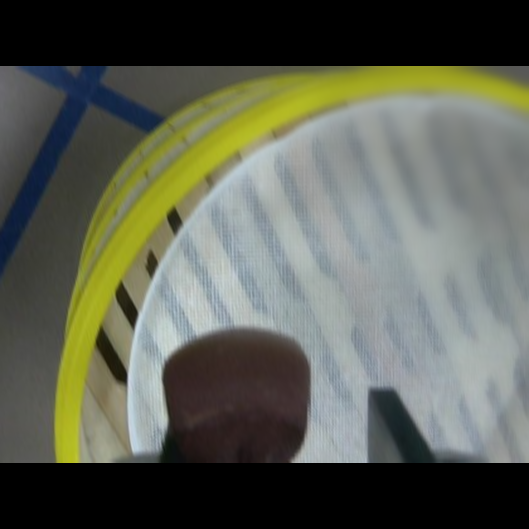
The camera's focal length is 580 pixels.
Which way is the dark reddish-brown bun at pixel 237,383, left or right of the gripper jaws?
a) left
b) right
a) left
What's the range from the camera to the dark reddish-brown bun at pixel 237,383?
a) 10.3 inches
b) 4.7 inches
b) 4.7 inches
